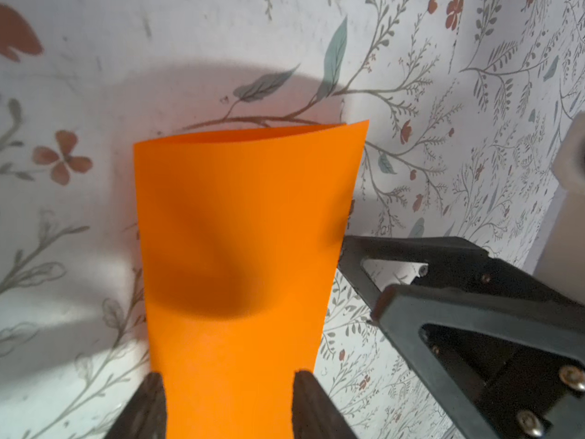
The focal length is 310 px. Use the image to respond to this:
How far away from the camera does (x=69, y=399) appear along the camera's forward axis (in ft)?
0.286

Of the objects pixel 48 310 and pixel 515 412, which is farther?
pixel 515 412

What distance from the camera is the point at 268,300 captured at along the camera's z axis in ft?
0.374

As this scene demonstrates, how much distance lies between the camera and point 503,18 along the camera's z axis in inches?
8.79

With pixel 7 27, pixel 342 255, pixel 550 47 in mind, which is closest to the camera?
pixel 7 27

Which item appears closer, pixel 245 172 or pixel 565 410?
pixel 245 172

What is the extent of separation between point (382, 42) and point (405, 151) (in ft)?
0.204

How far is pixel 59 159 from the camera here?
0.218ft

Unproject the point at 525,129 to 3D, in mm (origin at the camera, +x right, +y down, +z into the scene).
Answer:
(214, -80, 341)

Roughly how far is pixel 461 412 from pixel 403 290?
0.048 meters

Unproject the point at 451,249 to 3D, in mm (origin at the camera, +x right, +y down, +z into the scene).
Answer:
(78, 14, 177)

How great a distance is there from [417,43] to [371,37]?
0.122 feet

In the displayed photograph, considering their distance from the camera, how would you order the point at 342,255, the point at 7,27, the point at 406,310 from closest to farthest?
the point at 7,27
the point at 406,310
the point at 342,255

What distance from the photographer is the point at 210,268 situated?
94mm

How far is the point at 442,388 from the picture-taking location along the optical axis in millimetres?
129

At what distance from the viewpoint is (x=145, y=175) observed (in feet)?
0.261

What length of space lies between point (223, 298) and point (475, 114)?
0.224 m

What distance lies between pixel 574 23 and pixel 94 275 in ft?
1.423

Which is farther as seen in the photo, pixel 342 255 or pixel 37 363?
pixel 342 255

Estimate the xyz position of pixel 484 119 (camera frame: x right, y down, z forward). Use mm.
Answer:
(135, -69, 257)

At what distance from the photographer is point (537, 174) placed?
0.442 metres

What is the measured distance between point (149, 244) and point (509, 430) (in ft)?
0.480

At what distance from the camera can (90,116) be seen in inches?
2.72
